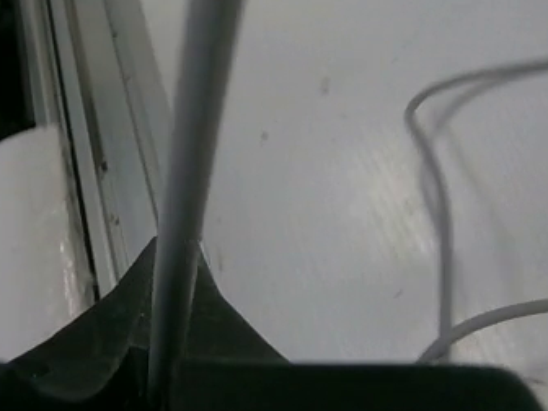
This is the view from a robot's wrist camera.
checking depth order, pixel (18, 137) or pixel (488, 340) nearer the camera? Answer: pixel (488, 340)
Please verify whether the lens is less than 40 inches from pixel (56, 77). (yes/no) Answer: yes
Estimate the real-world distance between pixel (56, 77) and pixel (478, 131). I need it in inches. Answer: 10 inches
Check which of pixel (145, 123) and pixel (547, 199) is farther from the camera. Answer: pixel (145, 123)
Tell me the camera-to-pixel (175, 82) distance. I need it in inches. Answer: 14 inches
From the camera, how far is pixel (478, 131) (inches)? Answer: 12 inches
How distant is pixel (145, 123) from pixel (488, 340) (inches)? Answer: 8 inches
